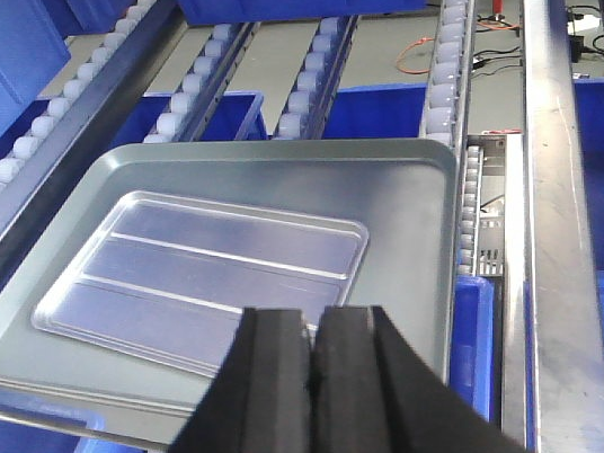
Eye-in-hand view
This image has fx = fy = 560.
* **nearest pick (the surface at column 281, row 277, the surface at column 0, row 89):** surface at column 281, row 277
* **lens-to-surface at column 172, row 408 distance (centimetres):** 35.6
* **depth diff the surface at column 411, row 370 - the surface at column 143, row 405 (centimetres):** -27.6
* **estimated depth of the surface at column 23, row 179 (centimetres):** 53.0
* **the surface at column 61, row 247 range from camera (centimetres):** 48.6
